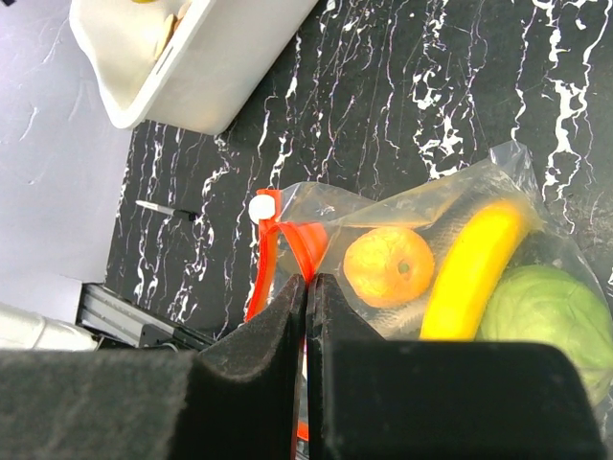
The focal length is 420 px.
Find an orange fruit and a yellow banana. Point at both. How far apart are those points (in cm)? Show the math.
Orange fruit: at (389, 263), depth ≈ 27.7 cm
Yellow banana: at (499, 225), depth ≈ 27.3 cm
Difference in the image plane ≈ 7.6 cm
Depth difference = 27.7 − 27.3 = 0.4 cm
Straight-line distance = √(difference in the image plane² + depth difference²) = √(7.6² + 0.4²) = 7.6 cm
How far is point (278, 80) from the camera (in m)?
0.545
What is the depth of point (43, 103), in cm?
67.6
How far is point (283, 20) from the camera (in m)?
0.501
